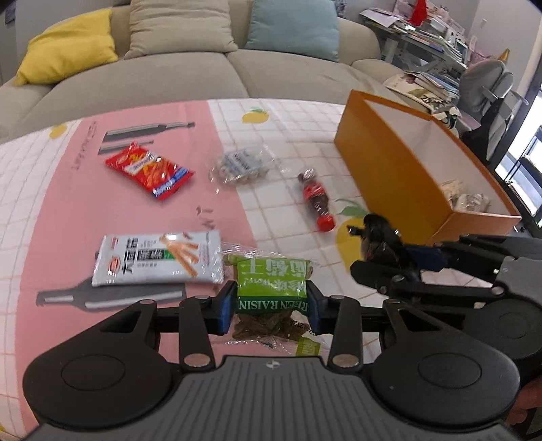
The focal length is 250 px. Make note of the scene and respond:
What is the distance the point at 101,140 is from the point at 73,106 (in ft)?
0.887

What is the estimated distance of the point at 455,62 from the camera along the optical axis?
82.4 cm

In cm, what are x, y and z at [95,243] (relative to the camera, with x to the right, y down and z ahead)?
(-20.2, 2.0, 23.6)

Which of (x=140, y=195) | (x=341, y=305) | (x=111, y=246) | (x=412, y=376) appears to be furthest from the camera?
(x=140, y=195)

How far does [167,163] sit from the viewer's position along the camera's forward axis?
324 mm

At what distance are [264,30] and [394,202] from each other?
103.2 cm

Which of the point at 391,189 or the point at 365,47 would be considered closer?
the point at 391,189

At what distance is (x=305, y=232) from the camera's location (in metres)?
0.302

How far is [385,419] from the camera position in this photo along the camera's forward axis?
3.8cm

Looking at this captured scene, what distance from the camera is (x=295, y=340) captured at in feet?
0.435

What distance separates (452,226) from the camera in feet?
0.710

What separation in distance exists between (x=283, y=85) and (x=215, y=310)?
0.697 metres

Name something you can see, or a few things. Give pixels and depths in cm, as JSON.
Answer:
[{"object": "beige sofa", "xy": [202, 75], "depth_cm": 60.4}, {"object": "pink-and-white checked desk", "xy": [67, 203], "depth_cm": 26.1}, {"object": "green raisin packet", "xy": [272, 285], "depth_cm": 12.9}]

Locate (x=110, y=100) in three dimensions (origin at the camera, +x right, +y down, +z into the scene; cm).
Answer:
(-39.4, -30.5, 46.5)

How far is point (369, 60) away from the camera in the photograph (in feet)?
3.764

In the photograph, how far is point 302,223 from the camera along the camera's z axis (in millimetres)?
311

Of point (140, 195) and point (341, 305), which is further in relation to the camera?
point (140, 195)

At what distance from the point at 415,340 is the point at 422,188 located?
23.0 centimetres
